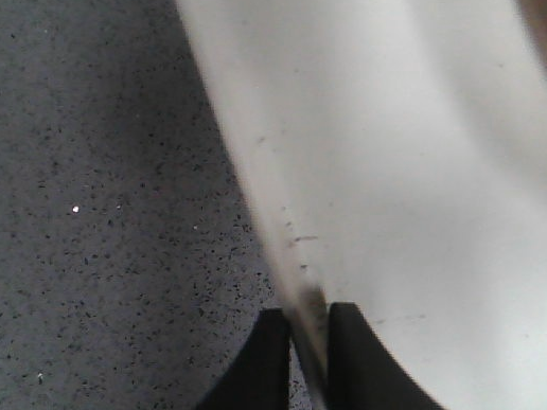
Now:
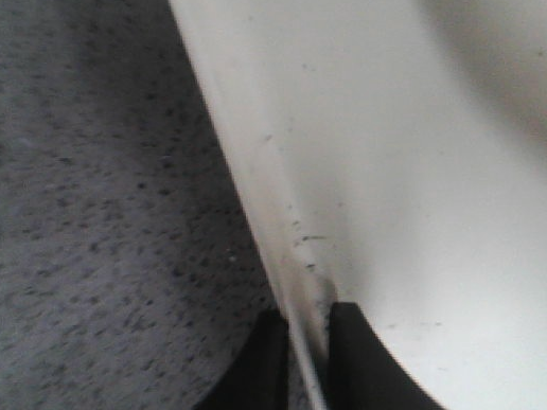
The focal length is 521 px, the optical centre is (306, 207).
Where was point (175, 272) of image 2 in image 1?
[160, 237]
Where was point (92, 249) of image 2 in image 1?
[108, 225]
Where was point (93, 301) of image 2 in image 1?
[105, 258]
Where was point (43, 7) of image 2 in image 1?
[92, 88]
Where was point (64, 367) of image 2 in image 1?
[81, 304]
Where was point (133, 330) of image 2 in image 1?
[130, 276]
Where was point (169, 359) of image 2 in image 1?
[152, 294]
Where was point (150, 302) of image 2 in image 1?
[142, 257]
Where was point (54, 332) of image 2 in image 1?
[77, 280]
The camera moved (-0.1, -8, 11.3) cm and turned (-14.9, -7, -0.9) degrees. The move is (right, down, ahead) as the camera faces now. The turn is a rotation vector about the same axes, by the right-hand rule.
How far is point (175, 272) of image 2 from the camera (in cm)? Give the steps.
In image 1: (160, 237)
Lens distortion: small
Without the rotation = (160, 237) rotated by (14.9, 7, 0.9) degrees = (226, 99)
Shift in y = 99 - 272 = -173 px
Pixels from centre = 99 - 207 = -108 px
Depth = (focal length × move down - pixels from centre × move ahead) / shift = (521 × (-8) - (-108) × 11.3) / (-173) = (-4168 - (-1220.4)) / (-173) = -2947.6 / (-173) = 17.0 cm
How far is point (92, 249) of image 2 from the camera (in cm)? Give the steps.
In image 1: (108, 225)
Lens distortion: small
Without the rotation = (108, 225) rotated by (14.9, 7, 0.9) degrees = (175, 87)
Shift in y = 87 - 249 = -162 px
Pixels from centre = 87 - 207 = -120 px
Depth = (focal length × move down - pixels from centre × move ahead) / shift = (521 × (-8) - (-120) × 11.3) / (-162) = (-4168 - (-1356)) / (-162) = -2812 / (-162) = 17.4 cm
